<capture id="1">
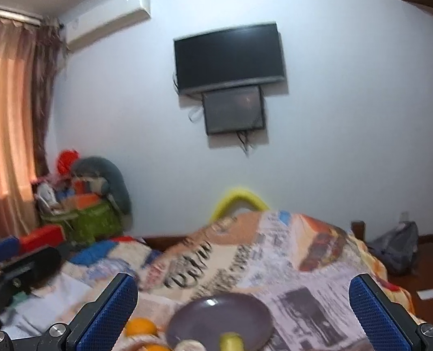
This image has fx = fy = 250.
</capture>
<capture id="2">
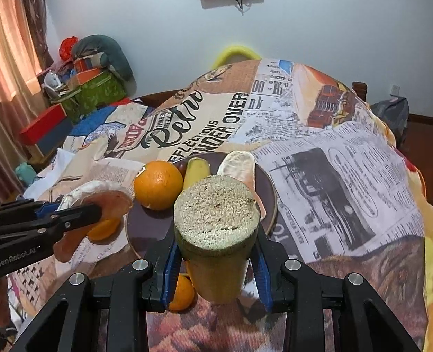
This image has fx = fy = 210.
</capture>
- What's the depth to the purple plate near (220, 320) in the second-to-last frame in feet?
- Around 1.4 ft.
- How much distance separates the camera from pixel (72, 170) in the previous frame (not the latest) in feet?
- Estimated at 6.1 ft.
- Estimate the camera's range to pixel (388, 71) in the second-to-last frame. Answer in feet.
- The depth is 4.5 ft.
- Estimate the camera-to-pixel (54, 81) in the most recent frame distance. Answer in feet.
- It's roughly 4.4 ft from the lens.
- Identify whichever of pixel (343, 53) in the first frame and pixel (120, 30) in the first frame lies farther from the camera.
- Looks like pixel (120, 30) in the first frame.
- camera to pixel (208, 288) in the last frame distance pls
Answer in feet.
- Roughly 0.4 ft from the viewpoint.
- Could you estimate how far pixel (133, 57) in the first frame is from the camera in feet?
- It's 5.9 ft away.
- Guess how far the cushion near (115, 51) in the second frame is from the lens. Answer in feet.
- Somewhere near 4.4 ft.
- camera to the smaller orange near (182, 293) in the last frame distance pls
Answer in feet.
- Roughly 0.6 ft from the viewpoint.
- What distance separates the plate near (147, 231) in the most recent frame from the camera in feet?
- 0.9 ft, roughly.
